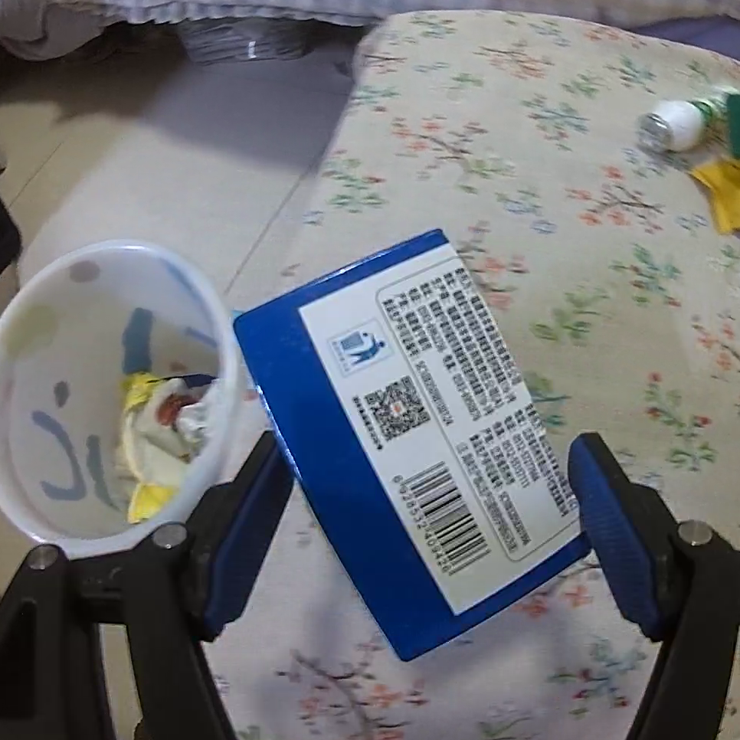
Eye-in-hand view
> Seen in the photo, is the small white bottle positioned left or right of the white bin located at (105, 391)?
right
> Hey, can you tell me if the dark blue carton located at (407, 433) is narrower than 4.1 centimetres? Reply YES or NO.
NO
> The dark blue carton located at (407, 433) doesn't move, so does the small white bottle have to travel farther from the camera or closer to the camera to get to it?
closer
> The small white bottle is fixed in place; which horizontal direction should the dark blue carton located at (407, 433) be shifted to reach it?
right
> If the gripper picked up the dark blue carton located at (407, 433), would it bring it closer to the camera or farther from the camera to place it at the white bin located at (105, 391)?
farther
